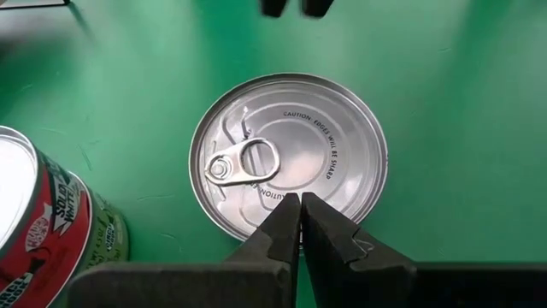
distance from camera to the red label located at (35, 231) (centimetres)?
=> About 9.0 centimetres
From the camera, how far is the lid located at (291, 150) (centimetres)?
=> About 12.0 centimetres
Need depth of pixel (222, 53) from the camera. Answer in centimetres.
=> About 21.7 centimetres
What is the depth value of pixel (423, 38) (centimetres)?
=> About 19.9 centimetres
How much farther away does pixel (79, 224) sit than pixel (15, 222) (centimetres)?
=> About 2.3 centimetres
Estimate the distance from the camera to pixel (286, 174). Answer in centimetres.
=> About 11.6 centimetres
how far away is pixel (22, 275) from the camera in this shot
Answer in centimetres.
=> About 8.7 centimetres
Say the depth of pixel (404, 186). Answer in centimetres.
=> About 13.7 centimetres
